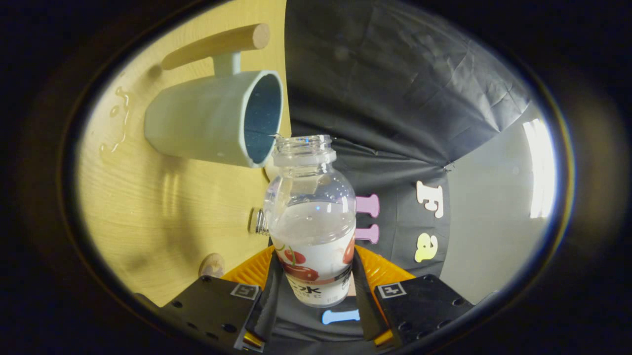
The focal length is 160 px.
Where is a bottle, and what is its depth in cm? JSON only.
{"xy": [310, 195], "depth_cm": 9.4}
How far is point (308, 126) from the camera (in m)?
1.003
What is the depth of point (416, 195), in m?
1.024
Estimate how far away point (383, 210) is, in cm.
93.1
